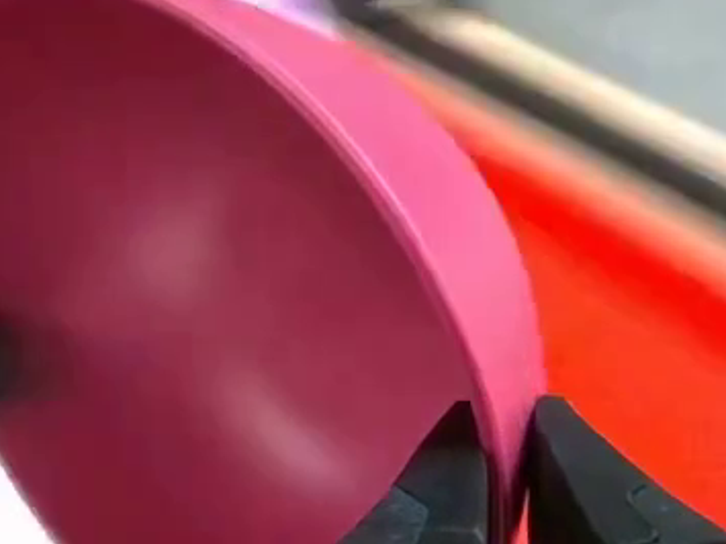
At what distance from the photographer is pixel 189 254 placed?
0.165 m

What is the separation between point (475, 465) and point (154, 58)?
94mm

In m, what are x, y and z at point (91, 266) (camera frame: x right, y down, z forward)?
(-0.065, -0.001, 0.167)

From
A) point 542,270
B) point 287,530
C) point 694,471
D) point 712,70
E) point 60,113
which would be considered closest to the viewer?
point 60,113

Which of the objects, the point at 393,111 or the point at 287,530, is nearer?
the point at 393,111

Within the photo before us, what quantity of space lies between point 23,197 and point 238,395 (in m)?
0.067

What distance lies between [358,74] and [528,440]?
0.060 metres

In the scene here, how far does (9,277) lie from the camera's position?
165 mm

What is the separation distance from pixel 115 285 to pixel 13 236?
2.4 cm

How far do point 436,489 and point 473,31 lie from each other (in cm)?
39.1

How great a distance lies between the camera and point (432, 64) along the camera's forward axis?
1.335ft

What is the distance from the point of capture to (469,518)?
6.4 centimetres

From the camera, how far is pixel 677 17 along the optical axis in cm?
39.5

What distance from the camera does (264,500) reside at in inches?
6.59

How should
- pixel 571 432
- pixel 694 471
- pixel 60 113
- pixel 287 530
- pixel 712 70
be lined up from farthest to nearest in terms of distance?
pixel 712 70
pixel 694 471
pixel 287 530
pixel 60 113
pixel 571 432

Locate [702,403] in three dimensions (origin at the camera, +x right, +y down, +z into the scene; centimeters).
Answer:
(15.4, 6.0, 28.3)

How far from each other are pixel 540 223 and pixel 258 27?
0.264 m

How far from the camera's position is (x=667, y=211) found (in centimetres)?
31.9

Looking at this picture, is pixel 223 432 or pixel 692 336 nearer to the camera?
pixel 223 432

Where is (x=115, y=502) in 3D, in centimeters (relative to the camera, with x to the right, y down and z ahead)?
(-6.2, 5.8, 17.1)

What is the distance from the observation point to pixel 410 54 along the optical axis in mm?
416

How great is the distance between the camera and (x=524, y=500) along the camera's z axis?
0.279 feet

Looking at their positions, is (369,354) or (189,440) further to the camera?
(189,440)
